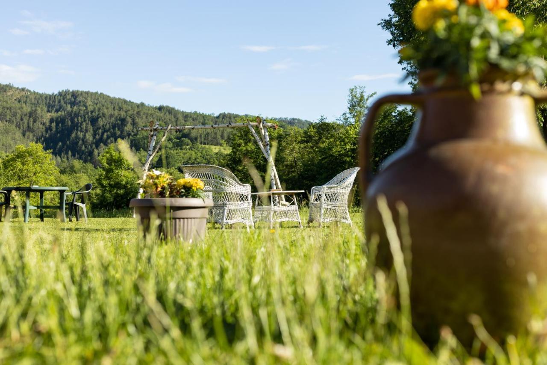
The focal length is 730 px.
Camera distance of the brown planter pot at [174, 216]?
4.73 m.
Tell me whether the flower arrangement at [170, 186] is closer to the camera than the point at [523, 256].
Nope.
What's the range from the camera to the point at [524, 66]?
2.95 m.
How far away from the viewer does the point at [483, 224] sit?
2.87 m.
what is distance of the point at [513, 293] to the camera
2.90 m.
